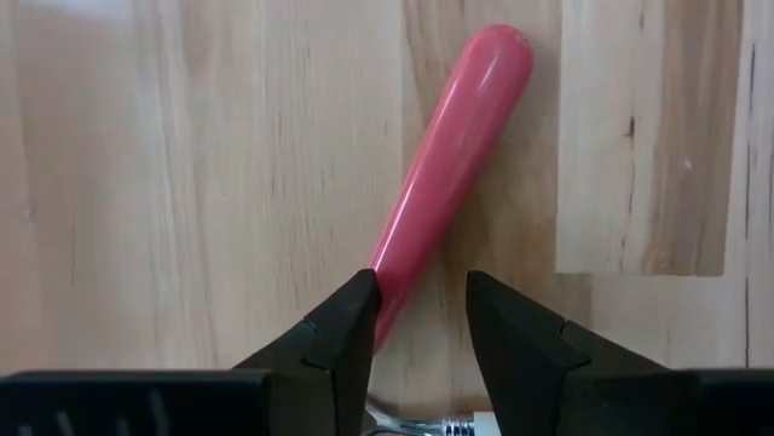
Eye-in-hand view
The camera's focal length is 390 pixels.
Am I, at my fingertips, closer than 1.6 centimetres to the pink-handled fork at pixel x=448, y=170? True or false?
False
